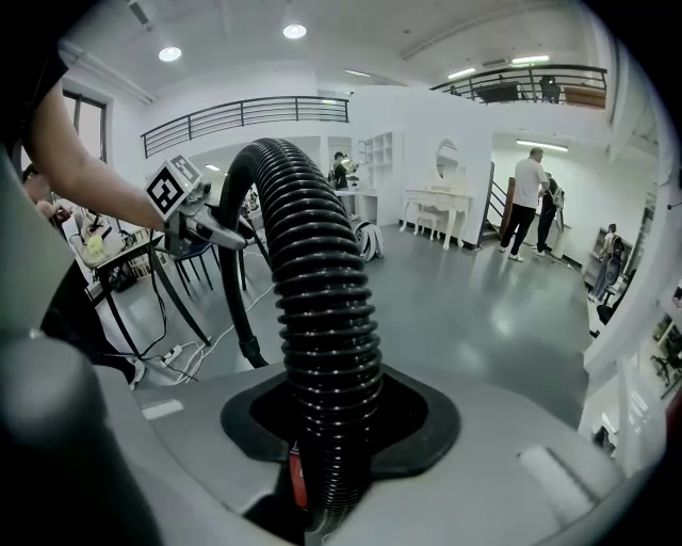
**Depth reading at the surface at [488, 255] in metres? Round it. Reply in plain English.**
It's about 1.9 metres away.

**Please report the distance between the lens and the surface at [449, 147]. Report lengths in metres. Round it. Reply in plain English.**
The camera is 1.8 metres from the surface at [449, 147].

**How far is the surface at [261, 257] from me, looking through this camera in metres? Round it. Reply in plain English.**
2.1 metres or so.

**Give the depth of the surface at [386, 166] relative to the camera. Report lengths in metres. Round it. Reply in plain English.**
Looks like 2.9 metres.

